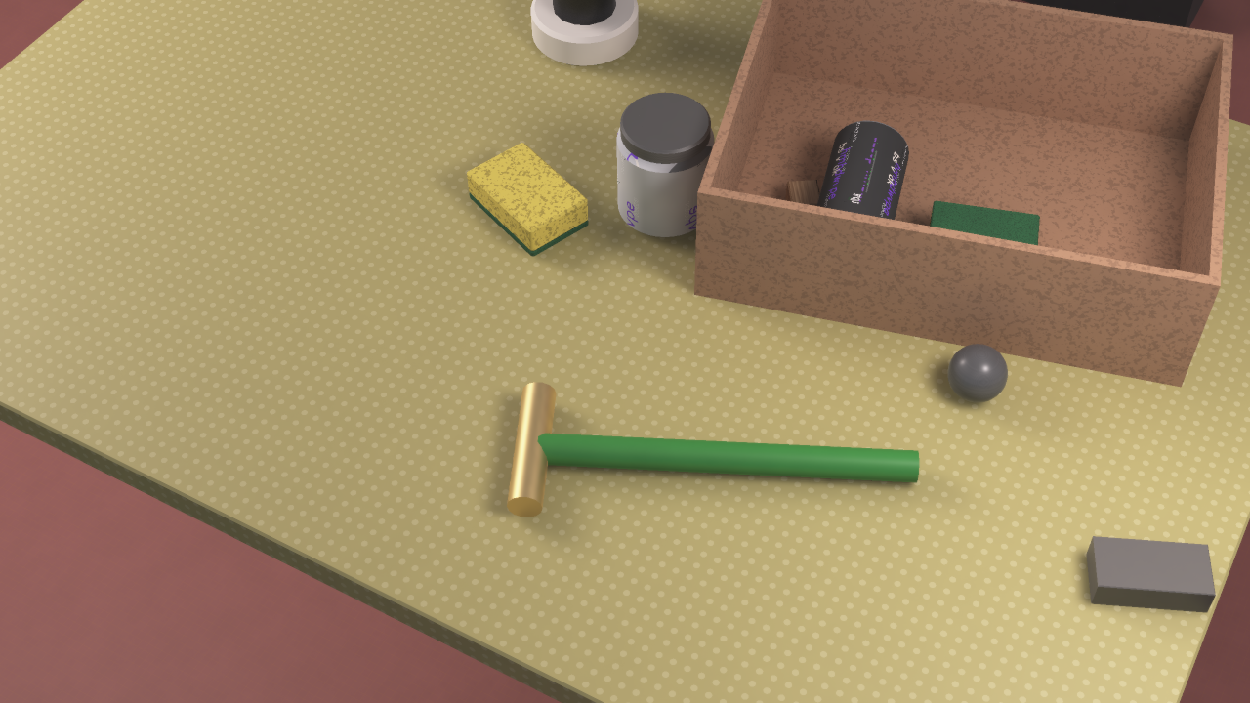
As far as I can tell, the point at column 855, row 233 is 1.3 m from the camera.
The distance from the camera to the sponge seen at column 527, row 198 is 1.4 m.
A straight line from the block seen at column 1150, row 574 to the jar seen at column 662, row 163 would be 0.5 m long.
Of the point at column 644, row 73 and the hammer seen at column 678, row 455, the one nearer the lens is the hammer seen at column 678, row 455.
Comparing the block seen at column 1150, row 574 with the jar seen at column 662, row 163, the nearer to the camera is the block.
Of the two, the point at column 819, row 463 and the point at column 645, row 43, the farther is the point at column 645, row 43.
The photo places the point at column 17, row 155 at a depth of 1.5 m.
